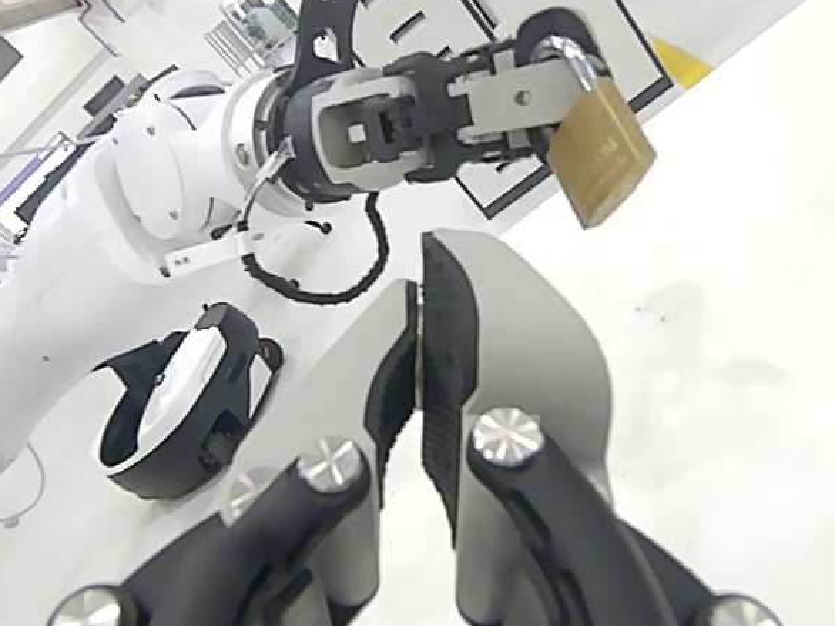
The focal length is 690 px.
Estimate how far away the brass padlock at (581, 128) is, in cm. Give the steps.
Physical span: about 2.8 cm
Opposite edges: (551, 145), (627, 103)
Apparent span = sqrt((627 - 551)^2 + (145 - 103)^2) = 87 px
Distance from the camera = focal length * physical span / apparent span = 690 * 2.8 / 87 = 22.2 cm
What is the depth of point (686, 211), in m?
0.45
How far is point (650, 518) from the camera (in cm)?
30.6
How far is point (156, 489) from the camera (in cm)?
229.0
